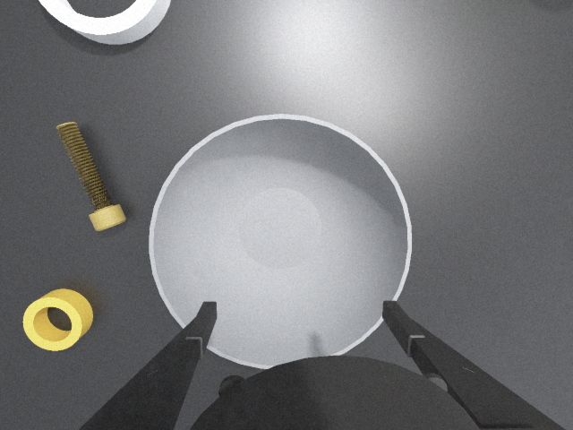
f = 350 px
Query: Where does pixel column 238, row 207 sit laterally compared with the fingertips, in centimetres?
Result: 4.2 cm to the left
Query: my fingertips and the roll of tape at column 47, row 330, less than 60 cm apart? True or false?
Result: true
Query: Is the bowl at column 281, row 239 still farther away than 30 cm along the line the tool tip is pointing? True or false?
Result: false
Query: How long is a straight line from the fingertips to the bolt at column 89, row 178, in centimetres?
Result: approximately 22.6 cm
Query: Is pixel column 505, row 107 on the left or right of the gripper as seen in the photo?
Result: right
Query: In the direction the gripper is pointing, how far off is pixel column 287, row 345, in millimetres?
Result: approximately 121 mm
